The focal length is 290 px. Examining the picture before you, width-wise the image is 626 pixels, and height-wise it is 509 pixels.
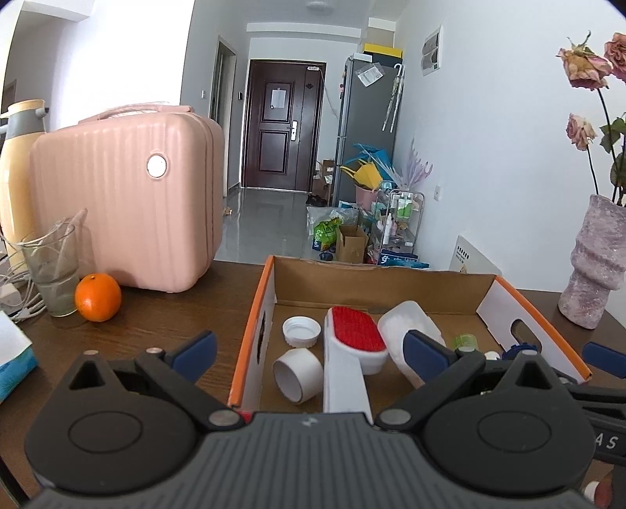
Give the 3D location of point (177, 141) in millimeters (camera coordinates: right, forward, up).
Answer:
(-144, 272, 129)

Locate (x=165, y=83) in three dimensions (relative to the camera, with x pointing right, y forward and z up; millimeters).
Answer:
(-1257, 1963, 1539)

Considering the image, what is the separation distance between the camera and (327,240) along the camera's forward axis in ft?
7.971

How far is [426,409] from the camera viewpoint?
0.062 meters

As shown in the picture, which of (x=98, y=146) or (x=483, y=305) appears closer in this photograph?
(x=98, y=146)

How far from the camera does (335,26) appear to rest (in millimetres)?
3188

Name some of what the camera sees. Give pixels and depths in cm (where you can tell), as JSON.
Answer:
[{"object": "open cardboard box", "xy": [385, 280], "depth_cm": 36.5}, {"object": "white ring", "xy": [298, 375]}, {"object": "yellow flask", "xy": [16, 168]}, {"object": "glass", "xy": [53, 270]}, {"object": "orange", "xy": [98, 298], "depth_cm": 27.2}, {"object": "pink case", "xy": [125, 204], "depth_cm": 29.5}]

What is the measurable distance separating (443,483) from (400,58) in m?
3.197

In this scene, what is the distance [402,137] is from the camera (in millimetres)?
2418

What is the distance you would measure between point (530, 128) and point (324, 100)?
3.751 meters

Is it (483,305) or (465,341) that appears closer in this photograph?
(465,341)

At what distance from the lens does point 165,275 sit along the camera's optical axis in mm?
339

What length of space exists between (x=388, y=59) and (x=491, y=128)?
190.9 centimetres

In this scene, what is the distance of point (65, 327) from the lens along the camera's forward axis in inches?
10.40

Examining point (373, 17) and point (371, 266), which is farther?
point (373, 17)

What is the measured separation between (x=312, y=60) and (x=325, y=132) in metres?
1.188

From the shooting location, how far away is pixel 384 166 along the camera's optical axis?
2091 millimetres

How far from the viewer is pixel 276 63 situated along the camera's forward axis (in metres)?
3.690
